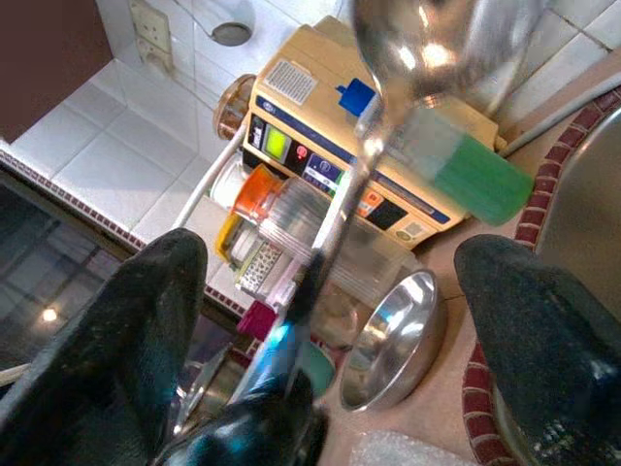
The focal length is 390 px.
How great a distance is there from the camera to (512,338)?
0.250ft

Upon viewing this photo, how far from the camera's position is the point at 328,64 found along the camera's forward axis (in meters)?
0.43

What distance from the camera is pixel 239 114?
599 mm

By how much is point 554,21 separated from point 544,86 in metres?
0.07

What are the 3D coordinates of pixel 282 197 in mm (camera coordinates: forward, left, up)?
(492, 36, 38)

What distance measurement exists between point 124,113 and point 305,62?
2.870 ft

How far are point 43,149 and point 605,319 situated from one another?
49.65 inches

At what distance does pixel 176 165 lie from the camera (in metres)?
1.11

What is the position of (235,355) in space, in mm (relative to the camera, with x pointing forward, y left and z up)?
(761, 149, -252)

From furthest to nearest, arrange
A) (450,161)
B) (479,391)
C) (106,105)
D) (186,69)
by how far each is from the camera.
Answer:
(106,105), (186,69), (450,161), (479,391)

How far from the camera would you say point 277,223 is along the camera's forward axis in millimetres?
496

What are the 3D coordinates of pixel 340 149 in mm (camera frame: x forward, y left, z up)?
(419, -31, 84)

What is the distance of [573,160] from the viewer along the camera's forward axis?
1.149ft

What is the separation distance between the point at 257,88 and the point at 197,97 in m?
0.53

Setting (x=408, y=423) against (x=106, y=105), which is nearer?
(x=408, y=423)

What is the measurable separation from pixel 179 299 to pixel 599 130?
397 mm

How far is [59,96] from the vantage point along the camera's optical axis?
34.86 inches

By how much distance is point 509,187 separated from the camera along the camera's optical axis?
0.35 metres

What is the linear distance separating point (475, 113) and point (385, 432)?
369mm

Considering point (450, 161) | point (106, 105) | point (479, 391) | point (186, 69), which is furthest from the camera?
point (106, 105)

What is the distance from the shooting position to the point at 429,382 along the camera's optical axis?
322 mm

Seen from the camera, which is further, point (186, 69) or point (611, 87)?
point (186, 69)
